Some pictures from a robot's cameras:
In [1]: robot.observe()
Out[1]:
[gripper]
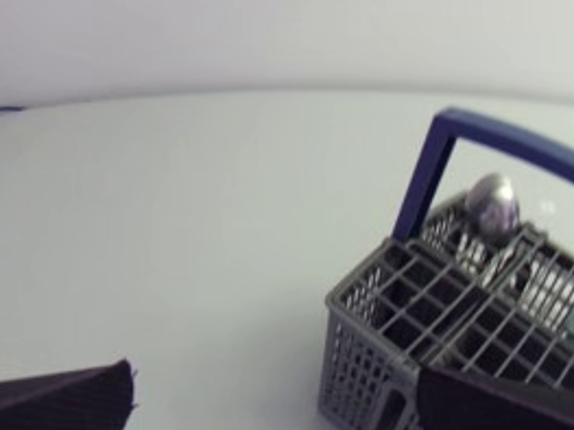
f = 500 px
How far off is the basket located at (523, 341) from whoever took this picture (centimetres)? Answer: Looks like 23.7 cm.
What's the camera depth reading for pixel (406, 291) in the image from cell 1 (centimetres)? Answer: Its depth is about 27.1 cm.
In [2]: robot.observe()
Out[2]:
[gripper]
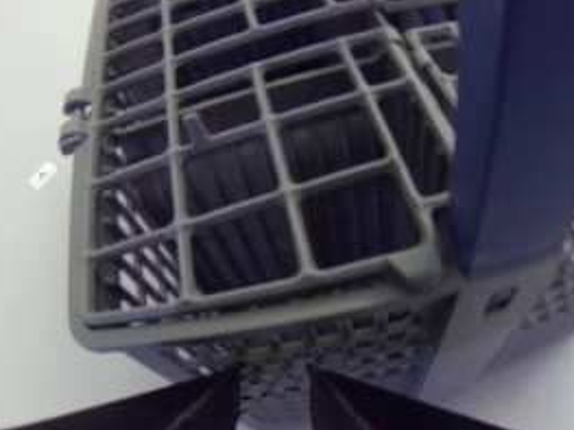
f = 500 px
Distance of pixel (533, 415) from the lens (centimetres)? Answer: Somewhere near 15.9 cm.
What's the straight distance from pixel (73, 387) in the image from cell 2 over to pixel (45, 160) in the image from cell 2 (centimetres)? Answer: That's roughly 15.2 cm.
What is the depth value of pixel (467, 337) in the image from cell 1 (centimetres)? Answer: That's 24.7 cm.
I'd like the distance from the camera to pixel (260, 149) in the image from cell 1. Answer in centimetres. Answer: 57.9 cm or so.
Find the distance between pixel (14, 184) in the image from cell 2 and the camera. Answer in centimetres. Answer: Roughly 27.8 cm.
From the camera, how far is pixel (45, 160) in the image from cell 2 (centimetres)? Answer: The depth is 28.4 cm.
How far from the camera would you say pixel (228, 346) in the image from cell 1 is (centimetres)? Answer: Approximately 37.2 cm.
